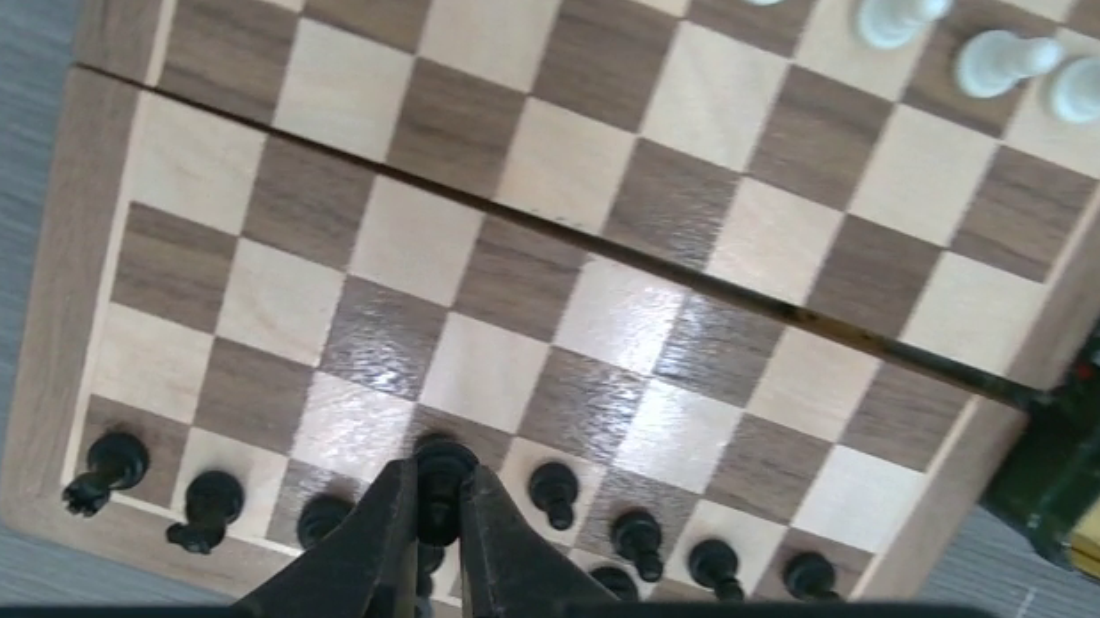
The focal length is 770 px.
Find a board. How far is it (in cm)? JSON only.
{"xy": [295, 315], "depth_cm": 21.8}
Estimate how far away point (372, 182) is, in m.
0.206
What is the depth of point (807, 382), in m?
0.223
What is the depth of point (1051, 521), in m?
0.211
